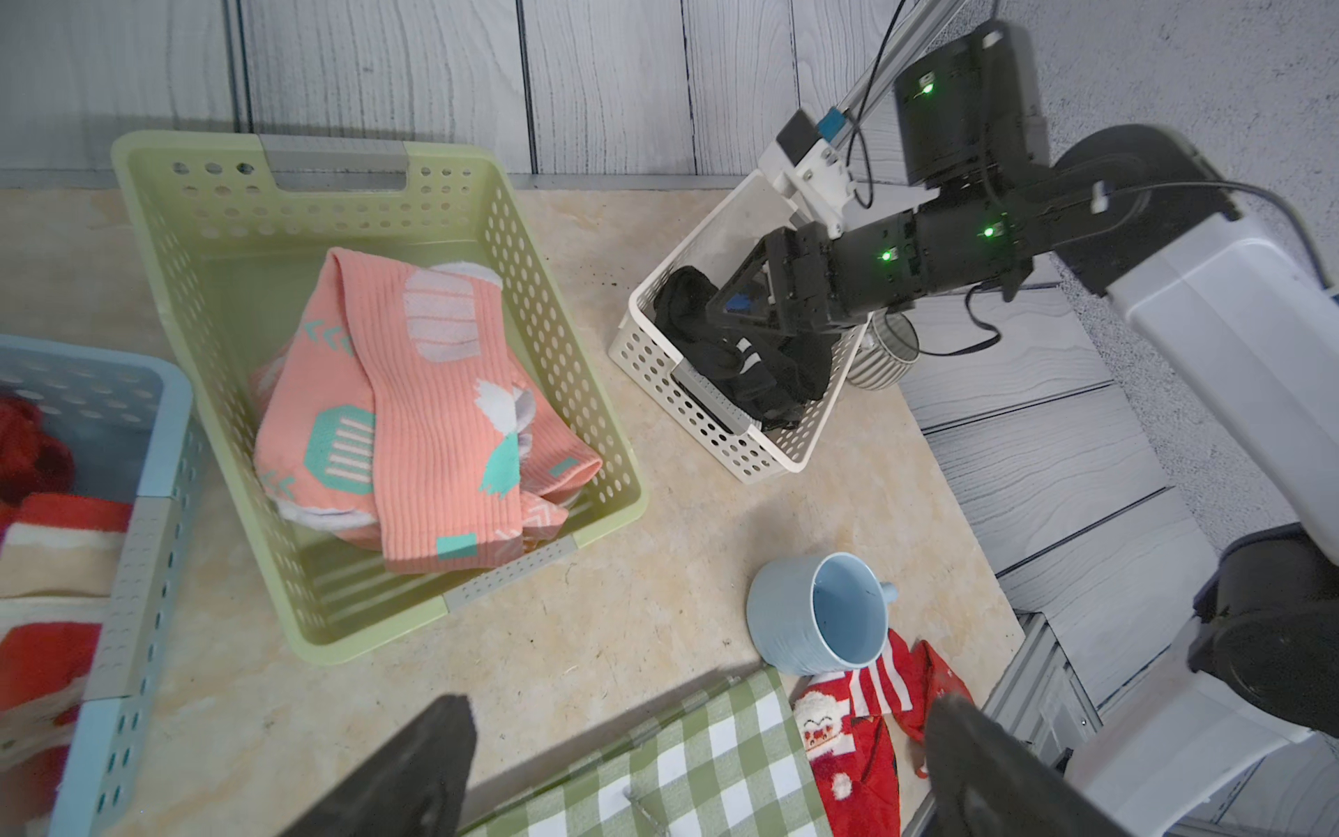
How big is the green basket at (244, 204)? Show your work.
Real size ≈ 29.2 cm
Edge pixels: (298, 137), (479, 596)
Apparent size = √((479 − 298)² + (596 − 137)²) = 493 px
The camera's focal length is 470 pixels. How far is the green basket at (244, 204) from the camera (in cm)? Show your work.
Depth = focal length × real size / apparent size = 470 × 29.2 / 493 = 27.8 cm
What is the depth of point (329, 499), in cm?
26.6
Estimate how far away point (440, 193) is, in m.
0.364
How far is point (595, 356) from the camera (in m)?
0.445
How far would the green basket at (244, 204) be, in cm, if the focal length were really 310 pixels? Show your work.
Depth = focal length × real size / apparent size = 310 × 29.2 / 493 = 18.4 cm
